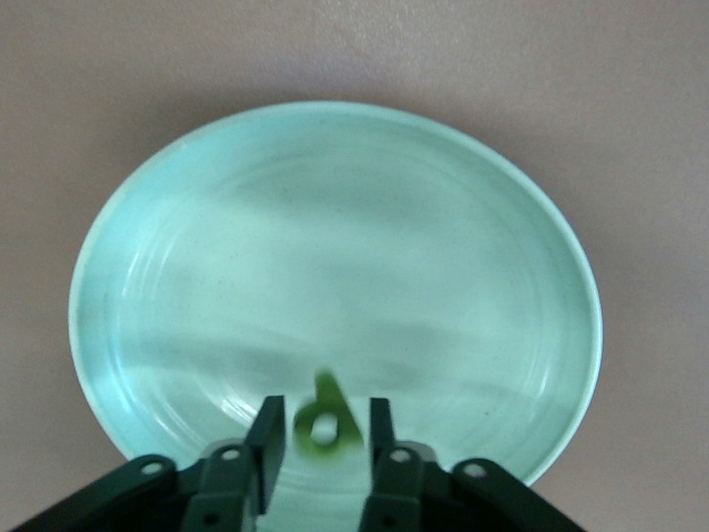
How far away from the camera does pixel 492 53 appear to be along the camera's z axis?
0.464 feet

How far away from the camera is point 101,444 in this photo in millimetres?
217

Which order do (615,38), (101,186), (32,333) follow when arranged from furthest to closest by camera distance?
(32,333) → (101,186) → (615,38)

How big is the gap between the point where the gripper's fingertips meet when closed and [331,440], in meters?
0.015

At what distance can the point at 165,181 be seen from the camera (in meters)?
0.141

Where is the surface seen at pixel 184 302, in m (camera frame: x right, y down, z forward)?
(-0.071, 0.014, 0.175)

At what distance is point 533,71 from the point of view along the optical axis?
0.143 metres

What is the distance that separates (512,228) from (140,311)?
0.148 m

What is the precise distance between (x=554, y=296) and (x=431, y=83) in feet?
0.291

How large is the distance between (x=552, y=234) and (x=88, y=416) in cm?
22.6

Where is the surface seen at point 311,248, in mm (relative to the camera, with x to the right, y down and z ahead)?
(-18, -7, 167)

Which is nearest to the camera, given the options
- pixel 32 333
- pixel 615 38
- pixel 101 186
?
pixel 615 38

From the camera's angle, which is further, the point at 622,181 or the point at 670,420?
the point at 670,420

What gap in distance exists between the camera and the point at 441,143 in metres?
0.136

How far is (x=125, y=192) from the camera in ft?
0.444

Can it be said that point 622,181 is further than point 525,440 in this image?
No

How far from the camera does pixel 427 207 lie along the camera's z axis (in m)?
0.158

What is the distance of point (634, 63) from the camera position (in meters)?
0.141

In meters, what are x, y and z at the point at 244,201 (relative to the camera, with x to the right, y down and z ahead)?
(-0.042, -0.025, 0.159)

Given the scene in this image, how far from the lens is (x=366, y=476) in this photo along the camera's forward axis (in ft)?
0.693

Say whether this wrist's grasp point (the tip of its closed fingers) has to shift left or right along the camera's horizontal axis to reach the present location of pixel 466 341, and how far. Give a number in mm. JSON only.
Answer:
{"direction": "right", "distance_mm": 57}

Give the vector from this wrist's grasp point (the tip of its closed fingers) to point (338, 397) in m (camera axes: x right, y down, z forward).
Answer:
(0.003, -0.005, 0.017)

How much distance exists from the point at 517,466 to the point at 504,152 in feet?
0.431

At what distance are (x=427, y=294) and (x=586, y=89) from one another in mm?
92

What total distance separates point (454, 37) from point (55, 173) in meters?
0.154

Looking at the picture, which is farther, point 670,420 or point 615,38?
point 670,420

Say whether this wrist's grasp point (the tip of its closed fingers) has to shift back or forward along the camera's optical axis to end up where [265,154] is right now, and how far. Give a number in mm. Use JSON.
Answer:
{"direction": "back", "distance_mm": 18}
